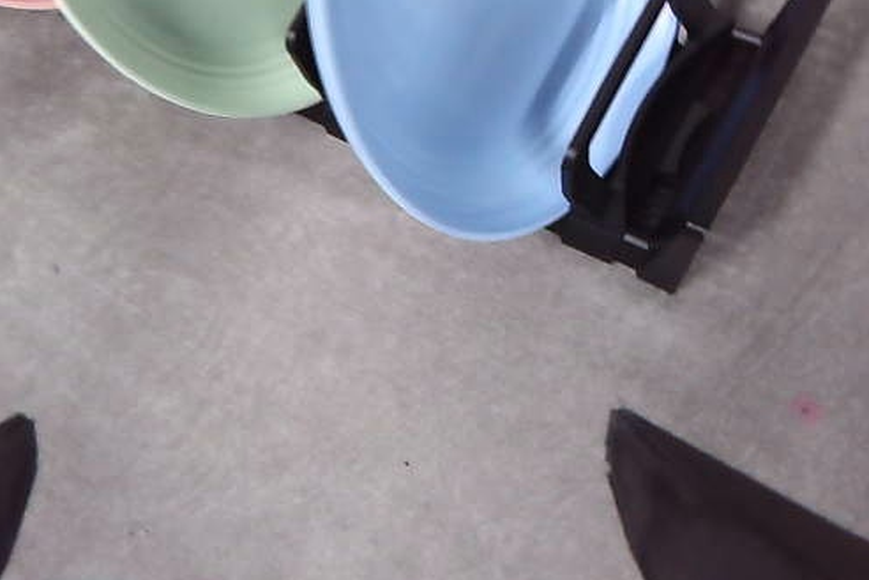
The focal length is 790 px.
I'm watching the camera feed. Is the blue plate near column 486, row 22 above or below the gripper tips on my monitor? Above.
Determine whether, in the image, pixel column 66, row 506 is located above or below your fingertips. Below.
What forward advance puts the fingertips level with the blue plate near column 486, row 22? About 8.6 in.
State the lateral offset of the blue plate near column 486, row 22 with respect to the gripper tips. Right: 2.5 in.
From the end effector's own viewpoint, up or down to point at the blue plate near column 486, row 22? Up.
